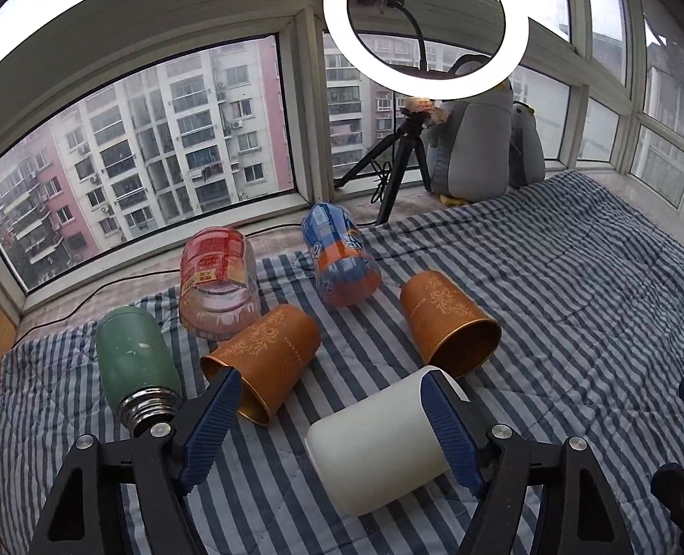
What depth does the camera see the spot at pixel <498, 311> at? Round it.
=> Roughly 29 cm.
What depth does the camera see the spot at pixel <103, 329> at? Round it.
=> Roughly 21 cm.
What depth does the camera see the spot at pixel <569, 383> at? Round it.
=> Roughly 21 cm.
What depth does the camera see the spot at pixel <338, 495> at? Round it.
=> Roughly 13 cm.
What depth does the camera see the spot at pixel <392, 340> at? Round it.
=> Roughly 27 cm.
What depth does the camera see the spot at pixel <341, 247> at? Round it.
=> Roughly 29 cm.
